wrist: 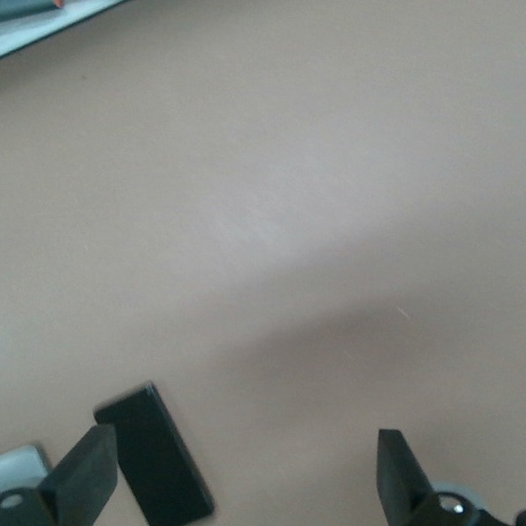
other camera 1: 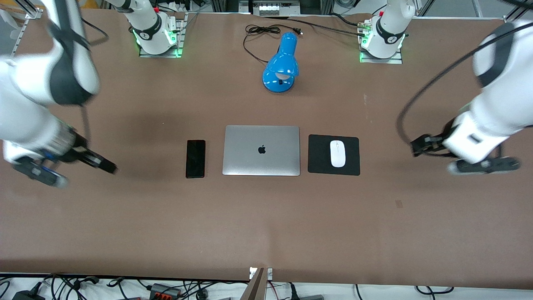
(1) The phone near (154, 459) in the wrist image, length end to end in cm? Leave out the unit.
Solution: 15.2
